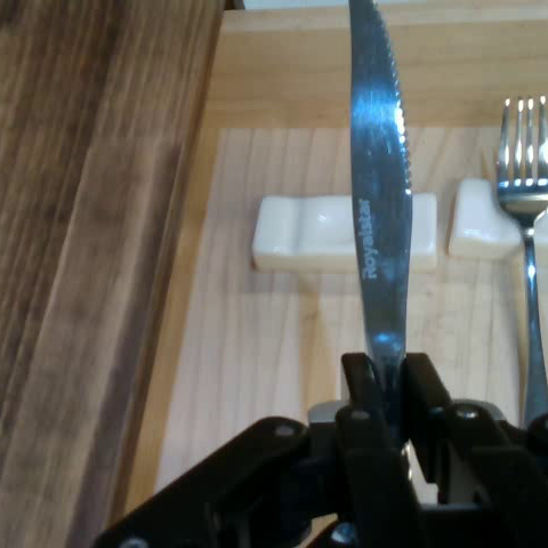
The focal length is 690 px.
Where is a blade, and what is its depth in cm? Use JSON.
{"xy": [377, 171], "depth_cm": 17.4}
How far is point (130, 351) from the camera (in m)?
0.29
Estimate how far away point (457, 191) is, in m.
0.40
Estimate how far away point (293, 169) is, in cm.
44.1
